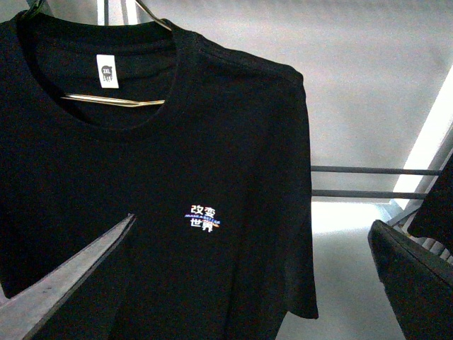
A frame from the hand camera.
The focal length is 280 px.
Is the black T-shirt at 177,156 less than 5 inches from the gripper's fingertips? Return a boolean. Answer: false
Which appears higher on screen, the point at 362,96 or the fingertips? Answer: the point at 362,96
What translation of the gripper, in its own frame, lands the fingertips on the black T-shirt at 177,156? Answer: 2.6 inches to the left, 3.0 inches down and 8.2 inches forward
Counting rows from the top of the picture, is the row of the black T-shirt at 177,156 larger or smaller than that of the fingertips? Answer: smaller
